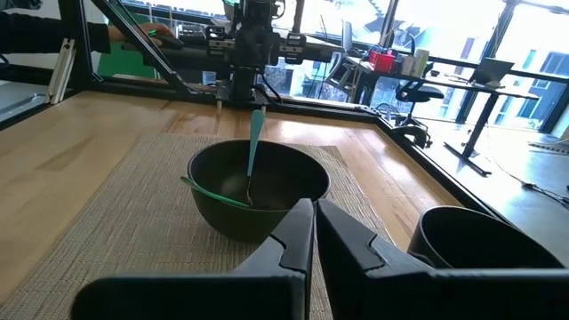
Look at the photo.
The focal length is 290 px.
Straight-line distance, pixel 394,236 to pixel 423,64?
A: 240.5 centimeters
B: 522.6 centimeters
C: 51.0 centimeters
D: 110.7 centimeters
A: 240.5 centimeters
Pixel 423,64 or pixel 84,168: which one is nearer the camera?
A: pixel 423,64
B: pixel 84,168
B: pixel 84,168
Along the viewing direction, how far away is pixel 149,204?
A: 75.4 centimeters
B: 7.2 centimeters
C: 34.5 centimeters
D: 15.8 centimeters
C: 34.5 centimeters
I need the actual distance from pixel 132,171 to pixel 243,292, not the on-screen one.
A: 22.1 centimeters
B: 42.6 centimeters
B: 42.6 centimeters
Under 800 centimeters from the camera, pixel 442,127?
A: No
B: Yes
B: Yes
